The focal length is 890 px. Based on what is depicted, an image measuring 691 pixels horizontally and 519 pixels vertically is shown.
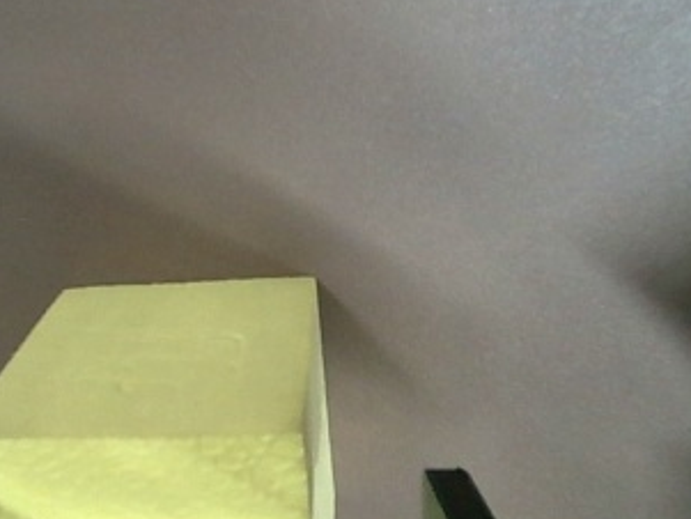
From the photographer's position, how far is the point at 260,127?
7.27 inches

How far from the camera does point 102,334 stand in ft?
0.562

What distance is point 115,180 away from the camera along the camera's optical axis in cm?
18.9

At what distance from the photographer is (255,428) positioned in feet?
0.441

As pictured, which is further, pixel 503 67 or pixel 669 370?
pixel 669 370

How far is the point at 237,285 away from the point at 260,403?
0.182 feet

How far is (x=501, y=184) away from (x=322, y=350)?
54 mm

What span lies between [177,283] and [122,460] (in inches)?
2.69

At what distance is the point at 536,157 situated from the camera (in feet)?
0.615

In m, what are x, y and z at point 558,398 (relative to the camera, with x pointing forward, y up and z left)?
(0.209, -0.030, -0.046)

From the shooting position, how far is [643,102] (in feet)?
0.601

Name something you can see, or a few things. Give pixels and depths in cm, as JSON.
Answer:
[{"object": "yellow foam cube", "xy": [159, 506], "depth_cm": 13.6}]

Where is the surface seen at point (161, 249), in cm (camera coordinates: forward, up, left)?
(19.5, 0.2, 4.1)

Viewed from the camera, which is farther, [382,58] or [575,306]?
[575,306]

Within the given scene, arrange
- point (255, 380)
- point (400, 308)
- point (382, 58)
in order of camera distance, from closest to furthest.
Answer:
point (255, 380) < point (382, 58) < point (400, 308)

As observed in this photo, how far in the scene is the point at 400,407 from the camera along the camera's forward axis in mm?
211

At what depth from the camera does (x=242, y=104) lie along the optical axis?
0.183m
